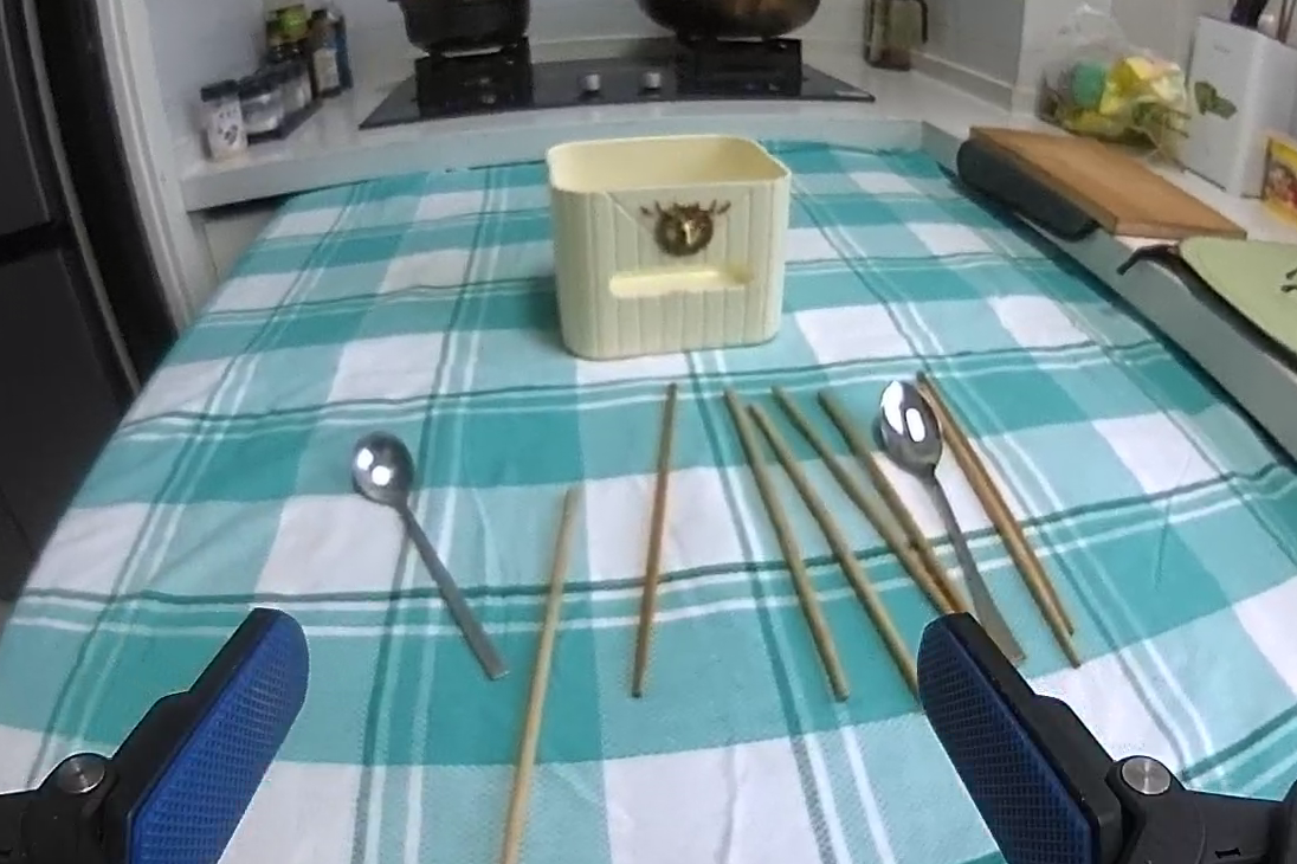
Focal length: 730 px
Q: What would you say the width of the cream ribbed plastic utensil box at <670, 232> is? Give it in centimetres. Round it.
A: Looks like 15 centimetres.
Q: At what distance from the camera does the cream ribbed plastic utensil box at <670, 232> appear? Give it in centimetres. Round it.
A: It's roughly 45 centimetres from the lens.
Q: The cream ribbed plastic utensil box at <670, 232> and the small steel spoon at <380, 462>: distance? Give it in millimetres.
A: roughly 224 millimetres
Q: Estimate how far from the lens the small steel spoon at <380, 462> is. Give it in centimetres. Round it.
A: Its depth is about 39 centimetres.
